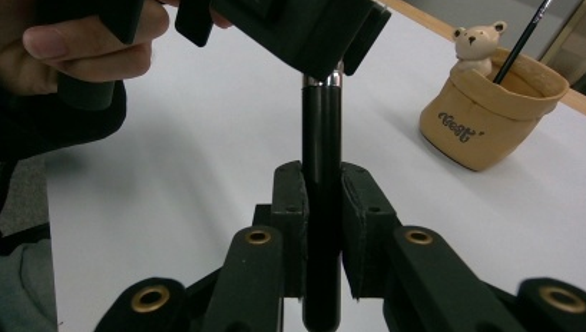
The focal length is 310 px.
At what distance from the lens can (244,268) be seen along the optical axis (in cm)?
6.0

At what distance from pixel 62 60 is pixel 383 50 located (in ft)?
1.190

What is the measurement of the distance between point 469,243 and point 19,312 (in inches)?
15.09

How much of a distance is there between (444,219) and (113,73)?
23.6 cm

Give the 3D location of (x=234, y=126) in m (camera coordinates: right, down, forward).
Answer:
(-0.054, -0.036, 0.284)

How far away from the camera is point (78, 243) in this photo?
196 millimetres

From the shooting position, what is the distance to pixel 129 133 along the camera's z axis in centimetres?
26.7

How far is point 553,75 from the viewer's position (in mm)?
239

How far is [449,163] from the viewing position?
0.274 m

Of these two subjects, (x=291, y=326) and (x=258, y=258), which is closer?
(x=258, y=258)

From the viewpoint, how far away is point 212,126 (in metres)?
0.282

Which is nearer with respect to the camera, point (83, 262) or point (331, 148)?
point (331, 148)

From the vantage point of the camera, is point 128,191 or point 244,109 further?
point 244,109

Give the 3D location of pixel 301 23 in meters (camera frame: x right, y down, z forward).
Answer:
(0.002, -0.030, 0.065)

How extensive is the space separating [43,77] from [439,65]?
0.403 m

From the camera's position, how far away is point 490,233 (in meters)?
0.227

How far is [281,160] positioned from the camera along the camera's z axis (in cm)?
26.0

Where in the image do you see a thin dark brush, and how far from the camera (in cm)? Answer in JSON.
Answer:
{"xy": [520, 42], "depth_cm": 25.1}
